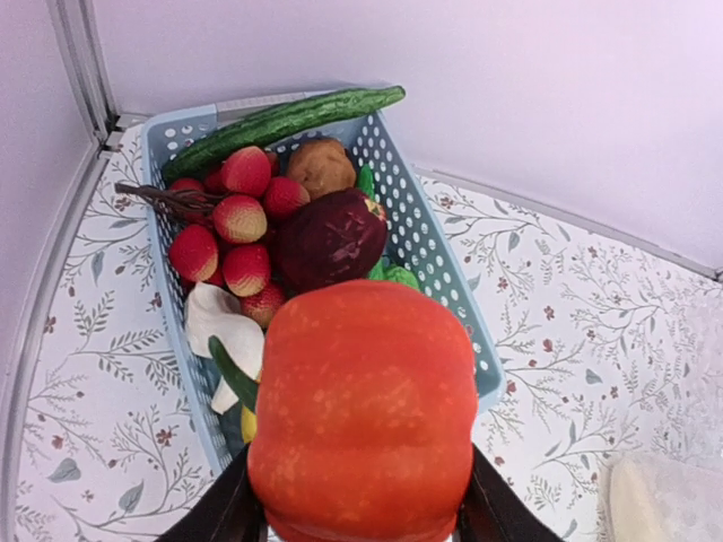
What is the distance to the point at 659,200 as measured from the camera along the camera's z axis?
45.3cm

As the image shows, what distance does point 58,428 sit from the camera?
0.228 meters

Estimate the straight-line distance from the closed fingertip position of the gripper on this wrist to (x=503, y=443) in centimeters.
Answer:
29.7

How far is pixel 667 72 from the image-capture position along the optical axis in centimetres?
27.3

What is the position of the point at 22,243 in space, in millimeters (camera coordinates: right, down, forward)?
(-312, -21, 264)

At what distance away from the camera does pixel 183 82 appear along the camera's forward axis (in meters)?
0.343

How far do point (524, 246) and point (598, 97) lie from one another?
195 mm

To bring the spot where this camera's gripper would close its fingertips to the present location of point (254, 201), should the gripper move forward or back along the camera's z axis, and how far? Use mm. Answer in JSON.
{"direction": "forward", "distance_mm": 171}

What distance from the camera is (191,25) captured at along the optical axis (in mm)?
283

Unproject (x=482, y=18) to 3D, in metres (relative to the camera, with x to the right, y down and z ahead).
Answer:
(0.107, -0.211, 0.271)

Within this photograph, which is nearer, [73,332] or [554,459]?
[73,332]

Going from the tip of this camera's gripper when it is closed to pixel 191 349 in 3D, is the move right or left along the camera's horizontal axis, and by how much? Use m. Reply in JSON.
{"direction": "left", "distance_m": 0.113}

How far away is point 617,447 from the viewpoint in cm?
35.7

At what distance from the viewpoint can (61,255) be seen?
0.947 feet

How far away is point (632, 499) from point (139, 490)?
1.726ft

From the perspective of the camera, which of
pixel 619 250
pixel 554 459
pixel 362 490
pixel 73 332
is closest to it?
pixel 362 490

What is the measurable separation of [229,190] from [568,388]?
39.4 cm

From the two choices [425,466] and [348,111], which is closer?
[425,466]

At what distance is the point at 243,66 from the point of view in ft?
1.078

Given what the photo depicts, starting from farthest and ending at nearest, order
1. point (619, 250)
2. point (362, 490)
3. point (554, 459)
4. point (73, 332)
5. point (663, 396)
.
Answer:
point (619, 250), point (663, 396), point (554, 459), point (73, 332), point (362, 490)

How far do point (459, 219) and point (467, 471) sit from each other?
0.371 meters

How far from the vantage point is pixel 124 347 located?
273 mm

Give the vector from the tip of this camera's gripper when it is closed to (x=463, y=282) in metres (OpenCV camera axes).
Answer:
(0.080, -0.039, 0.191)

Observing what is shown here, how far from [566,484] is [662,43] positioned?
0.459 metres

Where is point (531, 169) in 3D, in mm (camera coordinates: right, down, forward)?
(217, -120, 438)

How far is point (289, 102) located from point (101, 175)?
215 millimetres

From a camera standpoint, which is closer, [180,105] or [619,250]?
[180,105]
